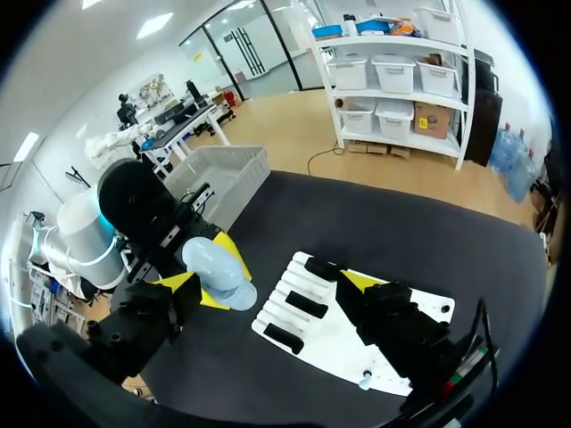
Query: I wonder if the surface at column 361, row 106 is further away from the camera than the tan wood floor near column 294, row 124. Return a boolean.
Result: False
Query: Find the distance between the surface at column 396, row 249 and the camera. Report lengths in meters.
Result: Approx. 0.261 m.
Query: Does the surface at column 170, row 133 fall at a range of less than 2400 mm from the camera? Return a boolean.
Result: True
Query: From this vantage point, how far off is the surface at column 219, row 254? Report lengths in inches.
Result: Approx. 4.4 in.
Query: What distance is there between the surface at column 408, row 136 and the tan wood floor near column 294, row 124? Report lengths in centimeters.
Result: Approx. 145.2 cm.
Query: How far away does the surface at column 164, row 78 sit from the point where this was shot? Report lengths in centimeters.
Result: Approx. 293.7 cm.
